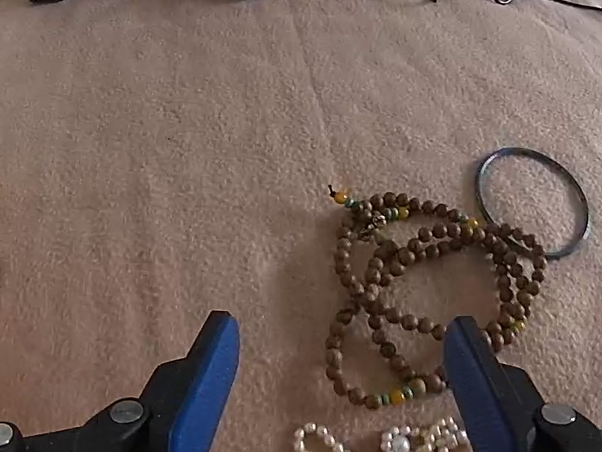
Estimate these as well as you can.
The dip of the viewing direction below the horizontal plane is 60°.
